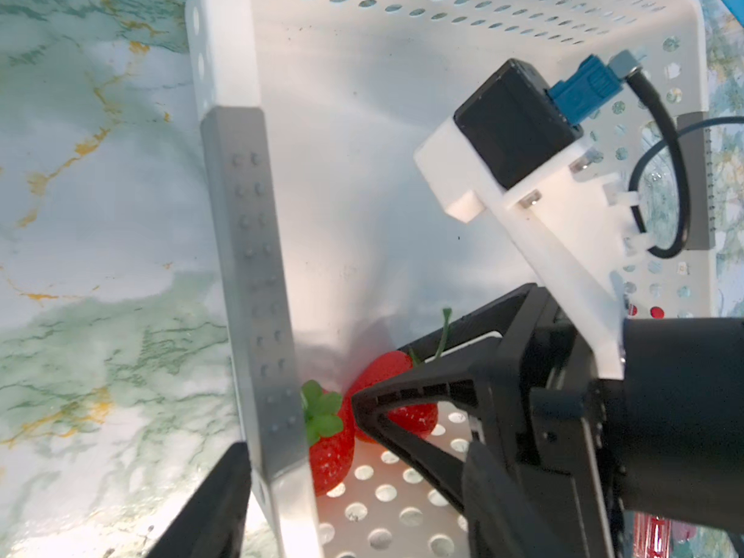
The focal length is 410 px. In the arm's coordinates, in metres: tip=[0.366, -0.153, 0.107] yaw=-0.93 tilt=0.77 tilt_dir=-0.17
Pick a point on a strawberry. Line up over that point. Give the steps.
Strawberry: pixel (327, 411)
Going straight down, the gripper lands at: (312, 440)
Gap right in the picture ≈ 0.037 m
Gap up in the picture ≈ -0.015 m (measured parallel to the ground, though from here the point appears above the landing spot)
Picture right, in the arm's axes = (cos(yaw), sin(yaw)) = (cos(-0.93), sin(-0.93)) = (0.598, -0.802)
Picture up, in the arm's axes = (-sin(yaw), cos(yaw)) = (0.802, 0.598)
Move = gap right * picture right + gap up * picture up = 0.037 * (0.598, -0.802) + (-0.015) * (0.802, 0.598) = (0.010, -0.039) m
Target = tip + move = (0.366, -0.153) + (0.010, -0.039) = (0.376, -0.192) m
Length of the move = sqrt(0.010^2 + (-0.039)^2) = 0.040 m
Lined up already (within 0.02 m)? 0.040 >= 0.02, so no
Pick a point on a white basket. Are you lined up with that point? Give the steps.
White basket: pixel (356, 58)
Going straight down, the gripper lands at: (312, 440)
Gap right in the picture ≈ 0.065 m
Gap up in the picture ≈ 0.137 m
Picture right, in the arm's axes = (cos(yaw), sin(yaw)) = (cos(-0.93), sin(-0.93)) = (0.598, -0.802)
Picture up, in the arm's axes = (-sin(yaw), cos(yaw)) = (0.802, 0.598)
Move = gap right * picture right + gap up * picture up = 0.065 * (0.598, -0.802) + 0.137 * (0.802, 0.598) = (0.149, 0.030) m
Target = tip + move = (0.366, -0.153) + (0.149, 0.030) = (0.515, -0.123) m
Length of the move = sqrt(0.149^2 + 0.030^2) = 0.152 m
Lined up (within 0.02 m)? 0.152 >= 0.02, so no
